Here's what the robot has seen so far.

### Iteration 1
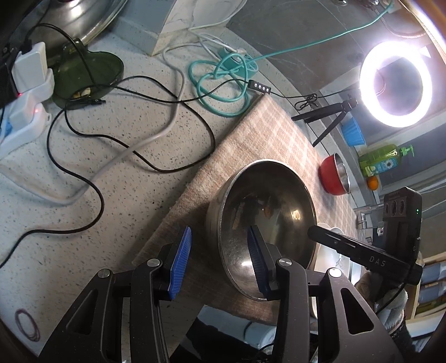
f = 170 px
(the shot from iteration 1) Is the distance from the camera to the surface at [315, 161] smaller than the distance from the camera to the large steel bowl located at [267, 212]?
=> No.

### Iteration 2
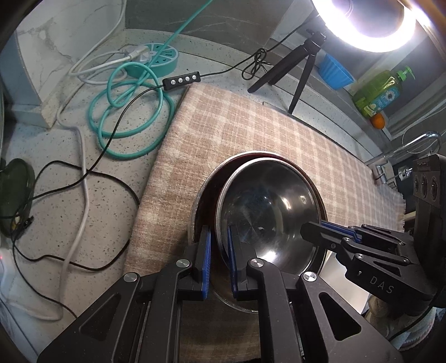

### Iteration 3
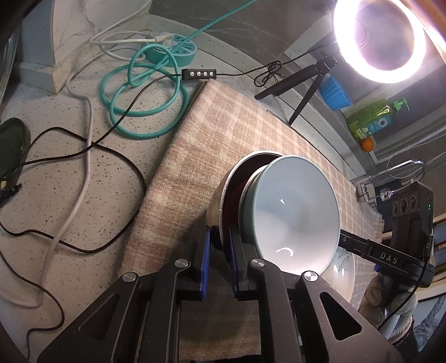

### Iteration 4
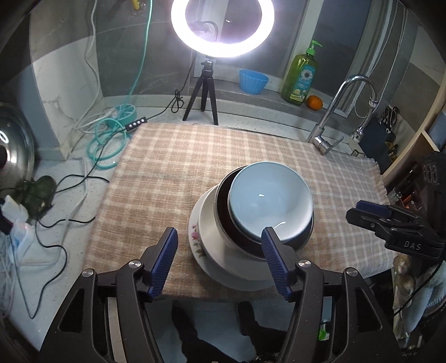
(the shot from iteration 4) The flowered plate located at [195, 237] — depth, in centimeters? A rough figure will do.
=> 26
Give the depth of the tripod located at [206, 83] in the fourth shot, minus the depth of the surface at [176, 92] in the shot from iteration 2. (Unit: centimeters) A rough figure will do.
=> 18
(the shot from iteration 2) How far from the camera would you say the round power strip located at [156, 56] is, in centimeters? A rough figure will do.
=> 24
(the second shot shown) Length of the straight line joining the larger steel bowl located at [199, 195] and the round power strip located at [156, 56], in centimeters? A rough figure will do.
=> 29
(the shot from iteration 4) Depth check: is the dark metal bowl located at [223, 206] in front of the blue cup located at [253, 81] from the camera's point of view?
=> Yes.
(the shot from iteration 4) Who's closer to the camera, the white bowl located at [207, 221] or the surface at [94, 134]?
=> white bowl located at [207, 221]
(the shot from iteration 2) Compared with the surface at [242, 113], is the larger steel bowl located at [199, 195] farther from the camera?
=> No.
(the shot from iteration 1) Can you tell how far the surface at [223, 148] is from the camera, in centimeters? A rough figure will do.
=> 23
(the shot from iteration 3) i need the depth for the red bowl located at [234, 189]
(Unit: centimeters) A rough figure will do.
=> 14
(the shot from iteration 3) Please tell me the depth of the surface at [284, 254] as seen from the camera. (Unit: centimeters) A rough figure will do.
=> 13
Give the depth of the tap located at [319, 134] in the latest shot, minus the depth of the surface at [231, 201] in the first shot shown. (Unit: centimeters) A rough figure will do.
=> 29
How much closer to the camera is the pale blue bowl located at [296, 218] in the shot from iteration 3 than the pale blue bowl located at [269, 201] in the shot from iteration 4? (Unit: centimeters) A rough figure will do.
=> 8
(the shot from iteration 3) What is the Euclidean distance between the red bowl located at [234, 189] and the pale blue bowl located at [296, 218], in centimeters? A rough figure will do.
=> 7
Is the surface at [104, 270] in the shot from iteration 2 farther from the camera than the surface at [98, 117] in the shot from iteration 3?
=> No.
